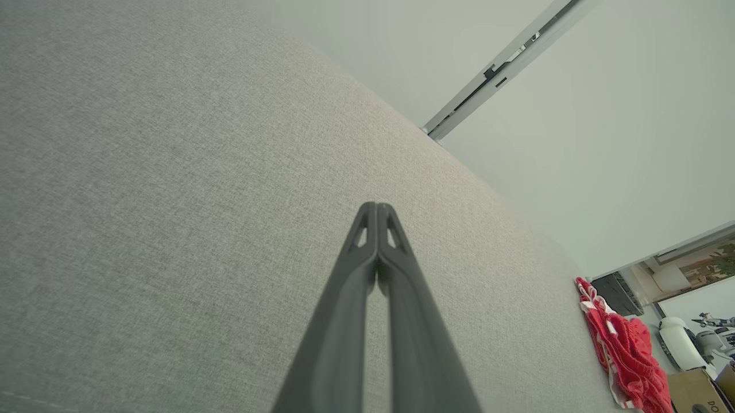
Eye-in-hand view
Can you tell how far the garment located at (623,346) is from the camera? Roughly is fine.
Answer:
439 mm
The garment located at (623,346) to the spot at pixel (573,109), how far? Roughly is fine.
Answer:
642 mm
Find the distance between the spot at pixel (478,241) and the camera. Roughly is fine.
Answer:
383 mm
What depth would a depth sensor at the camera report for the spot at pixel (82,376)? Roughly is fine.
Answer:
123 mm
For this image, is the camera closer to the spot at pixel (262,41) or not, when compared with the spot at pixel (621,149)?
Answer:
Yes
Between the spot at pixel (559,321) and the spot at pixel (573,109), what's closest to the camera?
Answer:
The spot at pixel (559,321)
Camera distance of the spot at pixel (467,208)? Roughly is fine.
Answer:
421 mm
